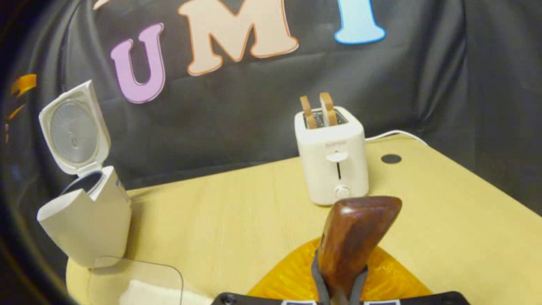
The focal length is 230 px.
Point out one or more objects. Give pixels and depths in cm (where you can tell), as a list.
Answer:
- spoon (351, 237): 8.0 cm
- toaster (333, 160): 36.5 cm
- clear rice tray (138, 300)
- cooker (85, 220)
- table (466, 240): 22.1 cm

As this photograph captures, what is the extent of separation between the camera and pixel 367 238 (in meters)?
0.079

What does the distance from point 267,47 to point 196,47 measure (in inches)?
9.25

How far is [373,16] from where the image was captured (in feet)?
1.760

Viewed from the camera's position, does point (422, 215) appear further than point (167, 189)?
No

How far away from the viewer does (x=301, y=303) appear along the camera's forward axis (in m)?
0.067

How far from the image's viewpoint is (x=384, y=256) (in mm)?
98

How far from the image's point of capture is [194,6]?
56.6 centimetres

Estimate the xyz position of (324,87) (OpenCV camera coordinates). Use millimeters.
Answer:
(155, -229, 650)

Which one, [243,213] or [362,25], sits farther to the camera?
[362,25]

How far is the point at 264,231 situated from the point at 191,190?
30.3 centimetres

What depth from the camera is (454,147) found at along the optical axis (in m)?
0.629

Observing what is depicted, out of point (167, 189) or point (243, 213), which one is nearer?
point (243, 213)

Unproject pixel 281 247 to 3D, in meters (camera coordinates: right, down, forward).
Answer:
(0.008, 0.179, 0.346)

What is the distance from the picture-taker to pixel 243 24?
59.7 cm

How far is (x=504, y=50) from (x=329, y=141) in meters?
0.713

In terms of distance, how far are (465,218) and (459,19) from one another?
2.570ft

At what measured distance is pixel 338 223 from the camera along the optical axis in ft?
0.266
